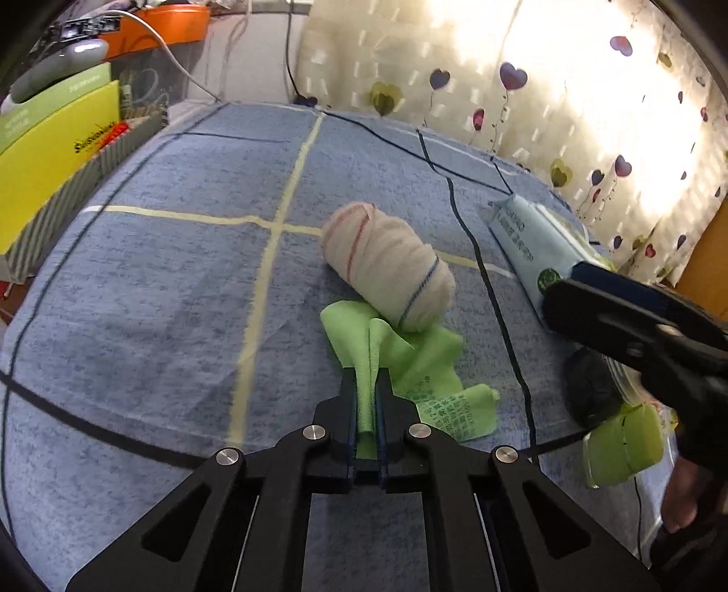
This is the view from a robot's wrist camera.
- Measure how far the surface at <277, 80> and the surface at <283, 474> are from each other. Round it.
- about 60 cm
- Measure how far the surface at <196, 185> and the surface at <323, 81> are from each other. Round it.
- about 36 cm
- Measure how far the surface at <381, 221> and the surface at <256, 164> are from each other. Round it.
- about 17 cm
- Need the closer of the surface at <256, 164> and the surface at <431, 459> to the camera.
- the surface at <431, 459>
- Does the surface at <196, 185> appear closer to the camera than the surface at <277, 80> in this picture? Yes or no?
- yes
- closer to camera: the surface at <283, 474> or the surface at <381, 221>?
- the surface at <283, 474>
